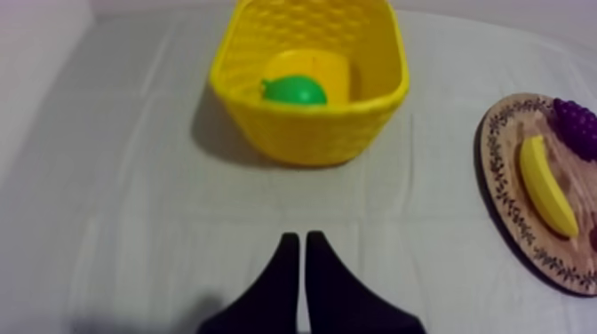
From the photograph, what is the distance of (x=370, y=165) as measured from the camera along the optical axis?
1.270 feet

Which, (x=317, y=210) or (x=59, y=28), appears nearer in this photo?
(x=317, y=210)

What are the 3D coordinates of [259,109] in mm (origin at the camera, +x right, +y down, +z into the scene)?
(-32, -51, 287)

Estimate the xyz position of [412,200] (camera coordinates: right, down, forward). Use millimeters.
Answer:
(126, 34, 363)

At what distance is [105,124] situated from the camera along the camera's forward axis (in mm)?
419

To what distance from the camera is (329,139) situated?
323 mm

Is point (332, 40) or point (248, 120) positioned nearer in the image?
point (248, 120)

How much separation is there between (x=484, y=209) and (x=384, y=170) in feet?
0.43

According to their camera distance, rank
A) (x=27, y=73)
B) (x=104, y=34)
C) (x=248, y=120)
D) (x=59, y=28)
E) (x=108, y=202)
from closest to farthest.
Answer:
(x=248, y=120) < (x=108, y=202) < (x=27, y=73) < (x=59, y=28) < (x=104, y=34)

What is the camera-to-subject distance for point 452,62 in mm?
504

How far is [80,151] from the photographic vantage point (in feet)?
1.29

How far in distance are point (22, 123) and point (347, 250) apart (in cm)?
52.1

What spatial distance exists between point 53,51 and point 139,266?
445 mm

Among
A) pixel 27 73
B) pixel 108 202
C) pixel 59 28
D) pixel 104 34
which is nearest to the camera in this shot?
pixel 108 202

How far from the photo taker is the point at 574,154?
1.328 feet

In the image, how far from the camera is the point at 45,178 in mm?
368

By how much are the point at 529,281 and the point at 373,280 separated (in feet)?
0.61

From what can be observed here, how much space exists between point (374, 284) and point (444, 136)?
219 millimetres

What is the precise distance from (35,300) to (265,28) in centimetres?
44.8

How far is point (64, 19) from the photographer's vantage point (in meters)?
0.48

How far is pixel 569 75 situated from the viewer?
51.7 centimetres

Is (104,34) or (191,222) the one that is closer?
(191,222)

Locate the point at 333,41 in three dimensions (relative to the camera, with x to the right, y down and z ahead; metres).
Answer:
(0.051, -0.185, 0.469)
